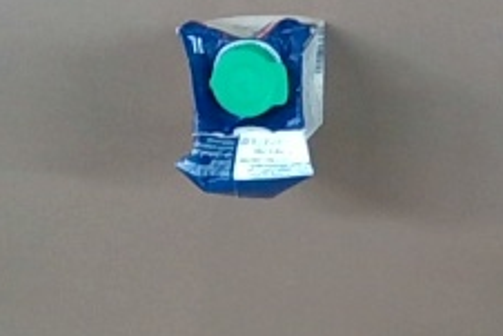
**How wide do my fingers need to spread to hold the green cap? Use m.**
0.034 meters

